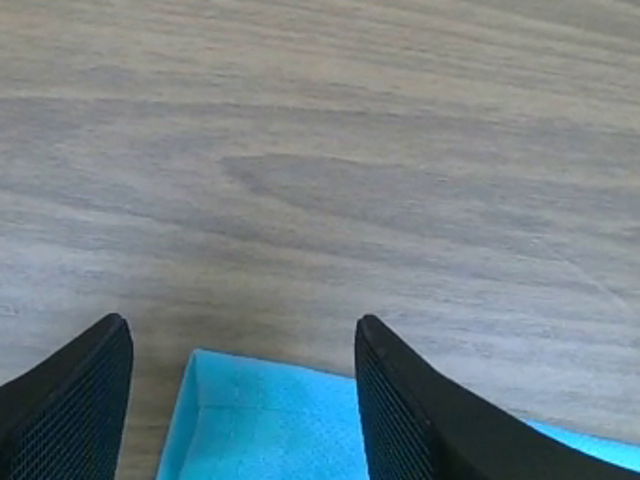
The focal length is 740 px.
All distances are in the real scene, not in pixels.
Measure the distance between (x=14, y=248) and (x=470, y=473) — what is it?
144 millimetres

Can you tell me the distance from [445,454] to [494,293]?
0.13 m

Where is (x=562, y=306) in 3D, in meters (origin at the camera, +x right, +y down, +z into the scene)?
(0.066, 0.018, 0.205)

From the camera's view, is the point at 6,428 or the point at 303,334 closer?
the point at 6,428

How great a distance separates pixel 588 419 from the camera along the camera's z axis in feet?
0.67

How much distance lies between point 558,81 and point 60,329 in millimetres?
151

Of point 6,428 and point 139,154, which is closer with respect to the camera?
point 6,428

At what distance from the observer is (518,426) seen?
9.1 centimetres

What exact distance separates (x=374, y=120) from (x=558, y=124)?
53 mm

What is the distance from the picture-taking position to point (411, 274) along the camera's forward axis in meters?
0.20

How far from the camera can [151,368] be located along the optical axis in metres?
0.18

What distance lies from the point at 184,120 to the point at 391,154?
56 mm

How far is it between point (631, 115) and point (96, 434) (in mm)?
171

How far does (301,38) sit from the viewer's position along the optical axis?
199 millimetres

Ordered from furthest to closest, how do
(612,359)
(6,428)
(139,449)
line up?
(612,359)
(139,449)
(6,428)

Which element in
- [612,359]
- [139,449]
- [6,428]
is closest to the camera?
[6,428]

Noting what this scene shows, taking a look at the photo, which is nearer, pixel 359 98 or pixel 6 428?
pixel 6 428

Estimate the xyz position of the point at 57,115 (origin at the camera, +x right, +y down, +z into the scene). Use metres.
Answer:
(-0.068, -0.032, 0.185)

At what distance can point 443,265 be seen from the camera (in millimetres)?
200

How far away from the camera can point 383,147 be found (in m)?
0.20

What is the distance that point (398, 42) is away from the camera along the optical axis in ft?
0.67

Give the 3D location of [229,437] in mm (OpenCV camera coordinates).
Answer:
(-23, 50, 185)

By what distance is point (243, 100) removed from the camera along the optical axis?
19.4 centimetres
